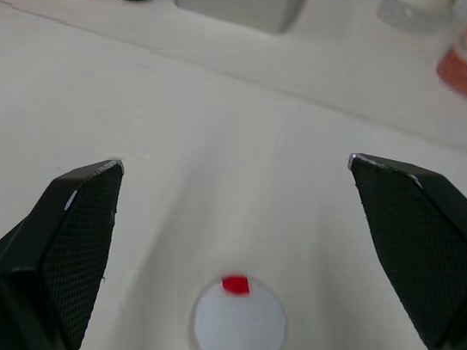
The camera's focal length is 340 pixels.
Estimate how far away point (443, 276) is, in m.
0.064
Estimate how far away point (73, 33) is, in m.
0.282
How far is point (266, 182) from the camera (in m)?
0.193
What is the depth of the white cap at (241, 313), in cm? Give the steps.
True size ≈ 3.8 cm
Edges: (192, 313), (285, 313)
Size in the image = 285 - 192 = 93 px
Depth = focal length × true size / size in the image = 340 × 3.8 / 93 = 13.9 cm
